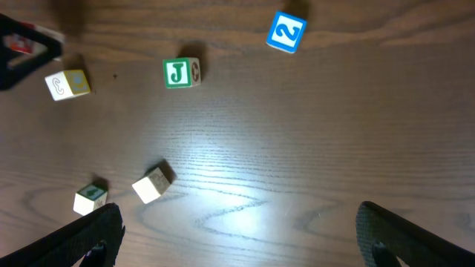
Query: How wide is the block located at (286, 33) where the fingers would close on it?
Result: 29mm
